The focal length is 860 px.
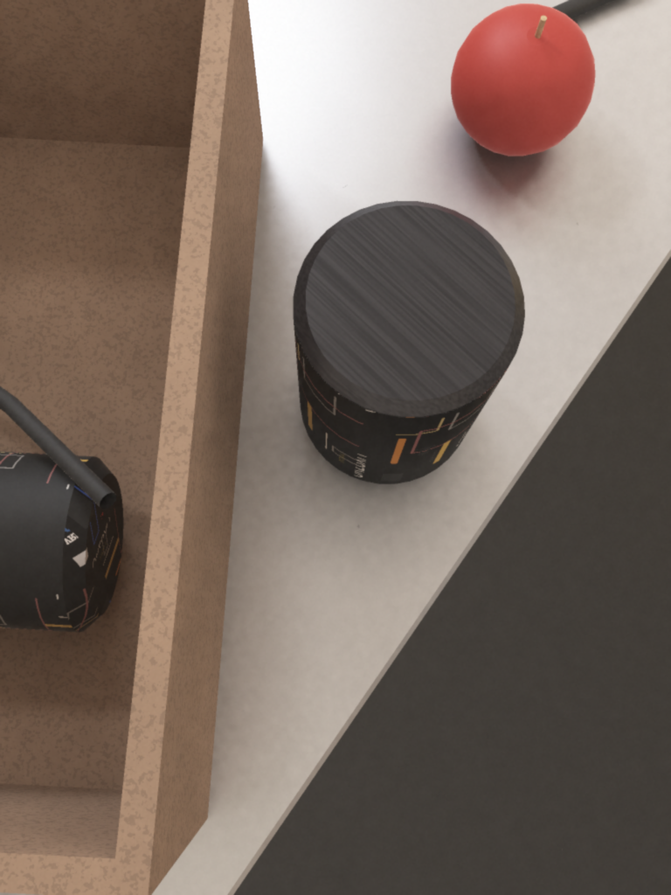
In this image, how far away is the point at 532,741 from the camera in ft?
3.76

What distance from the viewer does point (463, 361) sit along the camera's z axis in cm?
26.6

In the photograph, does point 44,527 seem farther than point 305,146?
No

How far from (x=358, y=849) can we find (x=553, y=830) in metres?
0.25

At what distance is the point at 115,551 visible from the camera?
340 mm

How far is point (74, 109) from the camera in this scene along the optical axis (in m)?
0.38

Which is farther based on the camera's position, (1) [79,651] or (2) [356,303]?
(1) [79,651]

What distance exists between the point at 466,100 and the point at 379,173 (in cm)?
5.2

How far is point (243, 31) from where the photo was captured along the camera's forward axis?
1.028 feet

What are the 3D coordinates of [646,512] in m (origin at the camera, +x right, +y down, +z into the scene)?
(0.442, 0.092, 1.224)

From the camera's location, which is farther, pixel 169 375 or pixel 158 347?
pixel 158 347

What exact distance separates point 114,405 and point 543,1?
291mm

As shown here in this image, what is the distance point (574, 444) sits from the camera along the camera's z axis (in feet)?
4.09

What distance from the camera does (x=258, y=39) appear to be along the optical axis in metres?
0.42

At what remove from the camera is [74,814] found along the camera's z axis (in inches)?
10.95

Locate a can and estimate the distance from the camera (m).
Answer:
(402, 336), 0.267 m

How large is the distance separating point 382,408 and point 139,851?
0.457ft

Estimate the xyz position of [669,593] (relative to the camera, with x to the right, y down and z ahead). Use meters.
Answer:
(0.464, 0.202, 1.197)
